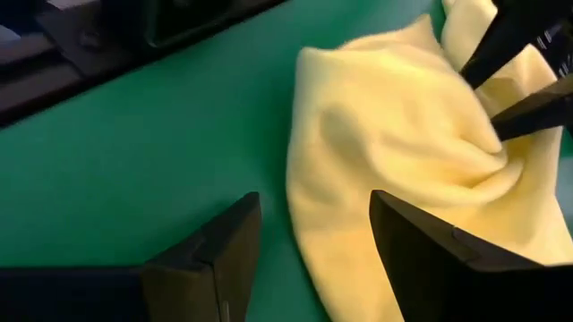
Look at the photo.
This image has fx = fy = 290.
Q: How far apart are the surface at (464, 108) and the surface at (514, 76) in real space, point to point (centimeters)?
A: 8.9 cm
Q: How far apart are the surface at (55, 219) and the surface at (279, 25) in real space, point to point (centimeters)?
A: 13.3 cm
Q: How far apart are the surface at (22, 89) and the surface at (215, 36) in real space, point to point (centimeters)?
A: 7.4 cm
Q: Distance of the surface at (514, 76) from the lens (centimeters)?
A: 18.5 cm
